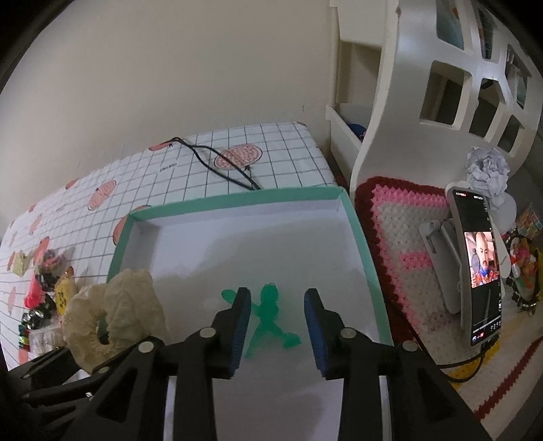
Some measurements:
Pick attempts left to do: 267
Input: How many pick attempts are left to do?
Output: 267 pick attempts
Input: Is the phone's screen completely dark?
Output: No, the phone's screen is lit and shows a picture.
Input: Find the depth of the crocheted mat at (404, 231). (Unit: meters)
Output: about 0.203 meters
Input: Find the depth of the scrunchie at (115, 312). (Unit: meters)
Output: about 0.092 meters
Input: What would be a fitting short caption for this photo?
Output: Robot gripper over a green-rimmed tray
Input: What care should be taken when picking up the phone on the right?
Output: Grip it gently by its edges so the screen isn't pressed or scratched.
